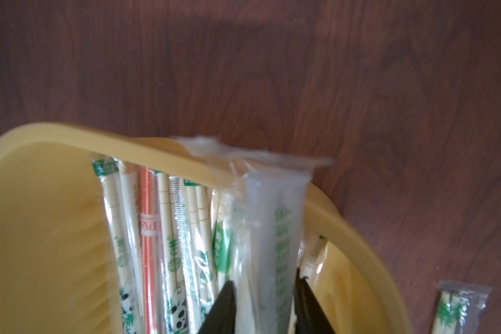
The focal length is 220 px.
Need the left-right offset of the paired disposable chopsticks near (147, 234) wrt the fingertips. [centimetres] Something like 6.8 centimetres left.
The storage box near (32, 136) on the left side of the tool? yes
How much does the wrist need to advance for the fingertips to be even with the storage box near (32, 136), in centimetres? 0.7 centimetres.
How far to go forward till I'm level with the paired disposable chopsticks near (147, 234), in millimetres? About 30 millimetres.
